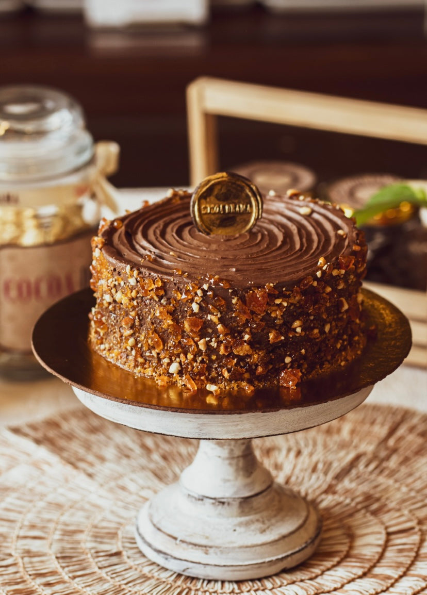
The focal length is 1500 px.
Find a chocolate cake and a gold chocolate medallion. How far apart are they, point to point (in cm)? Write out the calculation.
Chocolate cake: at (228, 295), depth ~ 90.1 cm
Gold chocolate medallion: at (226, 204), depth ~ 95.5 cm
Difference across the image ~ 5.8 cm
Depth difference = 95.5 - 90.1 = 5.4 cm
Straight-line distance = sqrt(difference across the image**2 + depth difference**2) = sqrt(5.8**2 + 5.4**2) = 7.9 cm
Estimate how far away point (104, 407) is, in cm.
92.4
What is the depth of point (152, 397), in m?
0.900
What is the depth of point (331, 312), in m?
0.932
